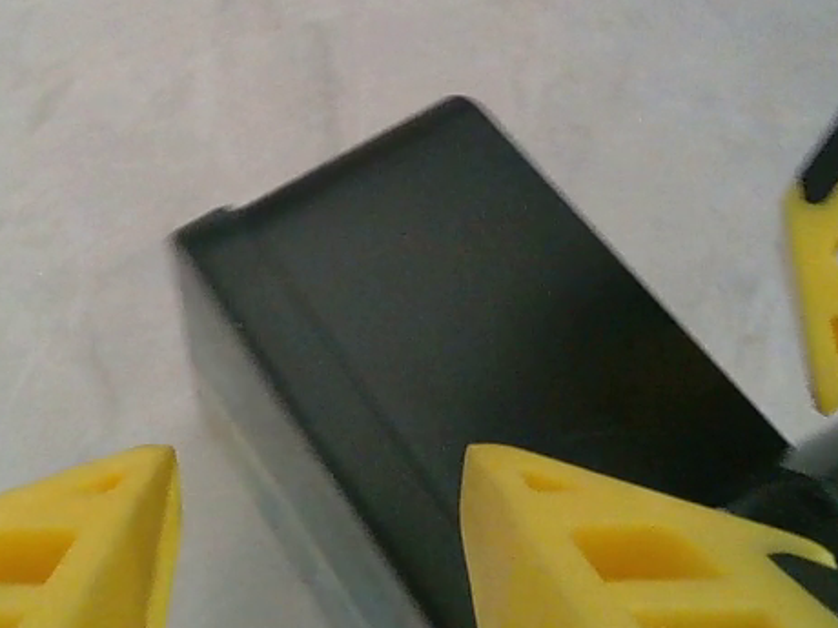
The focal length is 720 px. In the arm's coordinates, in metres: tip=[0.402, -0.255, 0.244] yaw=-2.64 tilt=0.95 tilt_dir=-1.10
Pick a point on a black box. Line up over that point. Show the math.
Black box: at (472, 321)
Spot straight below the gripper: (292, 563)
Gap right in the image ≈ 0.036 m
Gap up in the image ≈ 0.040 m
Image right, in the arm's axes = (cos(yaw), sin(yaw)) = (cos(-2.64), sin(-2.64)) = (-0.877, -0.481)
Image up, in the arm's axes = (-sin(yaw), cos(yaw)) = (0.481, -0.877)
Move = gap right × image right + gap up × image up = 0.036 × (-0.877, -0.481) + 0.040 × (0.481, -0.877) = (-0.012, -0.052) m
New position = tip + move = (0.402, -0.255) + (-0.012, -0.052) = (0.390, -0.307) m
Length of the move = √((-0.012)² + (-0.052)²) = 0.053 m
Lined up already (within 0.02 m)? 0.053 ≥ 0.02, so no
